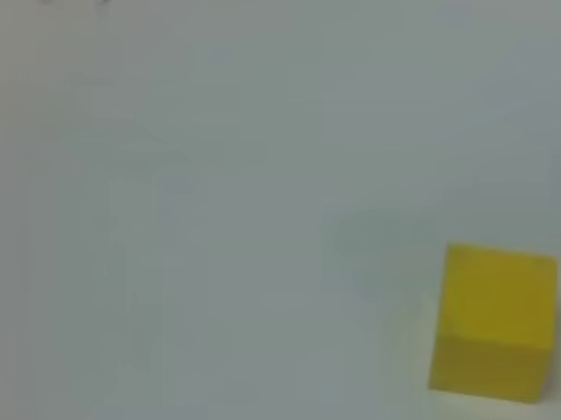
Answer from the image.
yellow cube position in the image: <497, 320>
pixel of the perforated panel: not visible
